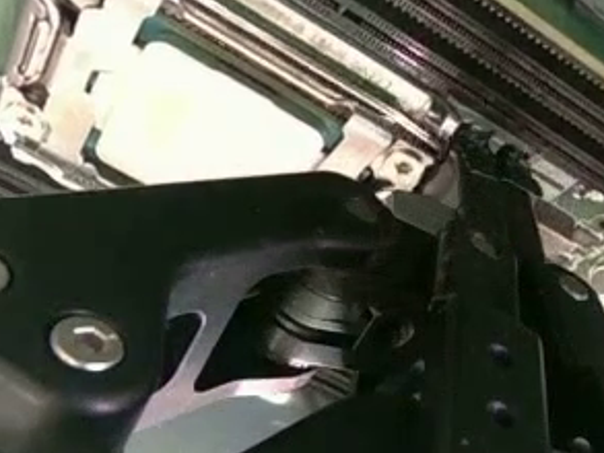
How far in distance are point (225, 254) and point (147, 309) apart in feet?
0.05

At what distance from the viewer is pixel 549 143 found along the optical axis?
0.498 ft

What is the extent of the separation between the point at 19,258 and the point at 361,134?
0.299ft

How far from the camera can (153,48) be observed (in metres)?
0.15

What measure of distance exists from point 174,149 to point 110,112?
0.01 m

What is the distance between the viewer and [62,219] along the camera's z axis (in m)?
0.09

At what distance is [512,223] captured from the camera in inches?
5.10

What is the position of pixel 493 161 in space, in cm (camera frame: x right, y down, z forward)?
(3.5, -1.2, 14.7)

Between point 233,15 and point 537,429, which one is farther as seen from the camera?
point 233,15

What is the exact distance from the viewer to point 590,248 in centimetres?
17.4

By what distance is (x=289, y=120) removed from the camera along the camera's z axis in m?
0.16

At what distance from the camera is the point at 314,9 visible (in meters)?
0.14

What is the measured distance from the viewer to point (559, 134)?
5.82 inches

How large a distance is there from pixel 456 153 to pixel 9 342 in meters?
0.09

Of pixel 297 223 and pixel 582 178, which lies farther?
pixel 582 178

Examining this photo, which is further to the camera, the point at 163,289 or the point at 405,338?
the point at 405,338

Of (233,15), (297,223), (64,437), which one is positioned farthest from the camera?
(233,15)

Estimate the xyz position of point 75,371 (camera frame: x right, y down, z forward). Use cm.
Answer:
(-1.8, 1.2, 7.1)

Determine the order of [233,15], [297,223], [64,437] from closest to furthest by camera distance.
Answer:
1. [64,437]
2. [297,223]
3. [233,15]

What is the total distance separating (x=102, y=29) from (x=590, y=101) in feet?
0.29

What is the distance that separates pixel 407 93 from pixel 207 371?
73 millimetres

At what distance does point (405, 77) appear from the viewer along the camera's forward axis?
5.92 inches

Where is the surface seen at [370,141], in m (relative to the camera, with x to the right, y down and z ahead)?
(0.014, -0.017, 0.160)
